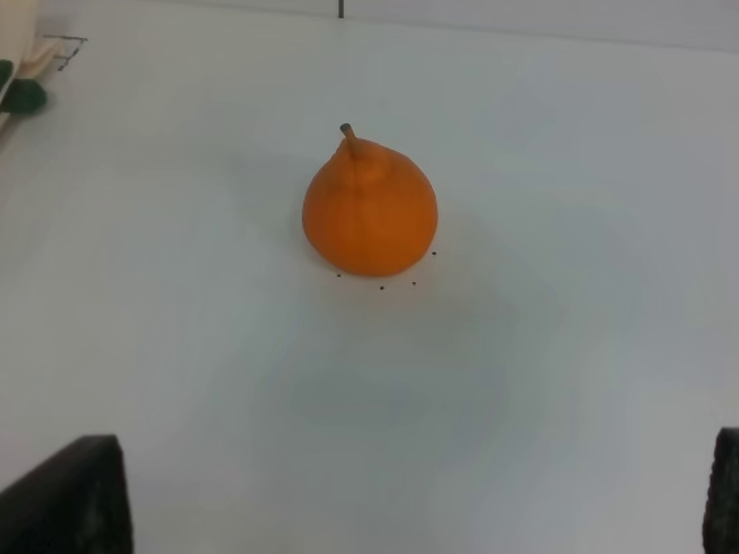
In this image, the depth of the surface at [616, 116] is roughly 0.608 m.
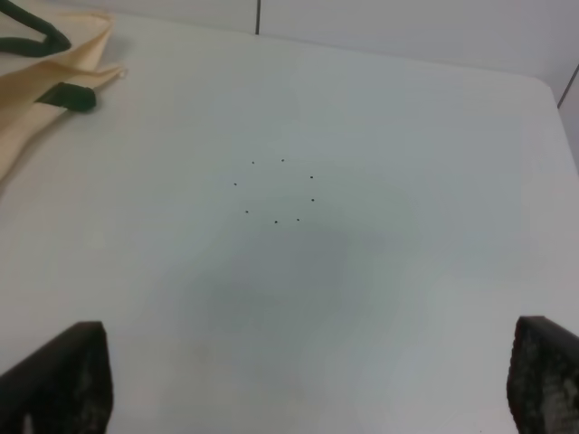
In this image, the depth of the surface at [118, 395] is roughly 0.378 m.
